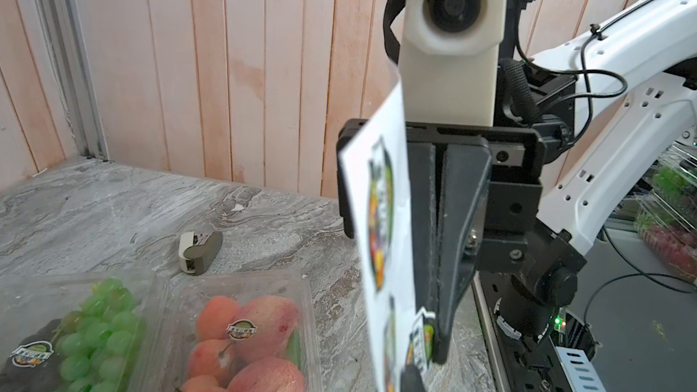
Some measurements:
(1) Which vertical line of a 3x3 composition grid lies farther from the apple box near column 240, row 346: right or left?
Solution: right
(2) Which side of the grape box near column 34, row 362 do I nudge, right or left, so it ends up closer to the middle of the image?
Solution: left
